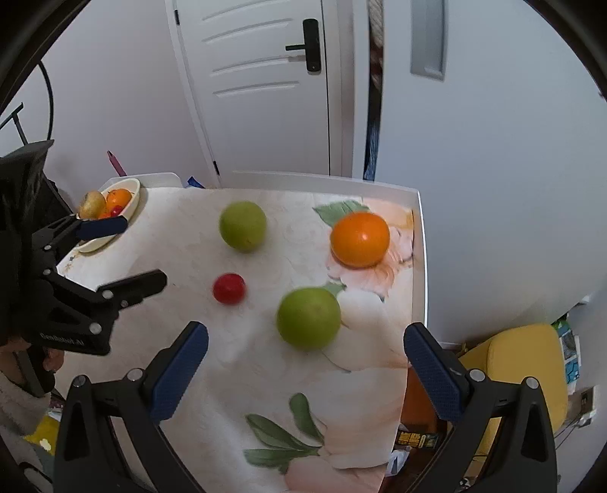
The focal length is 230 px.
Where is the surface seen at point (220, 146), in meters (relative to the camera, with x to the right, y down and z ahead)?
(-0.509, -0.683, 1.232)

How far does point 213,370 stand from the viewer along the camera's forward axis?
0.177 meters

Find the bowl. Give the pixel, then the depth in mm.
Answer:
(133, 205), 318 mm

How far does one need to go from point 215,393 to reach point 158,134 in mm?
1246

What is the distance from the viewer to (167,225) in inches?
11.98

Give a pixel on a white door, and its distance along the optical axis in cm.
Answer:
(262,95), 93.0 cm

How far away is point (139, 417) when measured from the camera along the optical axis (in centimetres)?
4.2

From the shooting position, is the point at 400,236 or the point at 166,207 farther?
the point at 166,207

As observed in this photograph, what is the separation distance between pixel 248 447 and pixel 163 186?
0.427 m

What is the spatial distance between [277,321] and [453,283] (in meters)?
0.496

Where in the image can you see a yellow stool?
(524, 364)

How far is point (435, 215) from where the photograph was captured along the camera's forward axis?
35.5cm

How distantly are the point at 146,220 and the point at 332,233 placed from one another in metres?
0.308

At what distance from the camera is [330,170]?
1214 mm

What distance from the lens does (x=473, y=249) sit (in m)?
0.386

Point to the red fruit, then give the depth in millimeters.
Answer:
(228, 288), 203 millimeters

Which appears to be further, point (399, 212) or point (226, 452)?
point (399, 212)

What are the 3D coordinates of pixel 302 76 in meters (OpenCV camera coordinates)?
(-0.008, -0.825, 0.814)

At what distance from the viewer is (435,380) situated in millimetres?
70

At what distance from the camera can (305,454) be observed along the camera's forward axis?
0.130 meters

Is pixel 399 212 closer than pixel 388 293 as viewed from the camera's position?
No
